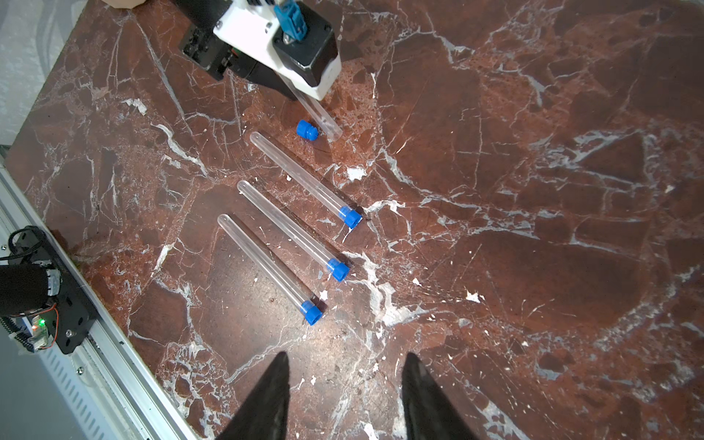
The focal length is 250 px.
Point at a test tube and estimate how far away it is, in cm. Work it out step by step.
Position in the image: (279, 277)
Opposite edges: (223, 214), (318, 319)
Span in the image = √((318 − 223)² + (319 − 214)²) = 142 px
Real span ≈ 16.3 cm
Depth = focal length × real span / span in the image = 250 × 16.3 / 142 = 28.7 cm
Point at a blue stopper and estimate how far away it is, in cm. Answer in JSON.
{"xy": [311, 312], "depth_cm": 24.9}
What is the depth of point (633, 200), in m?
0.200
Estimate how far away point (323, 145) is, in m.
0.275
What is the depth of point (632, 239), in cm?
19.8
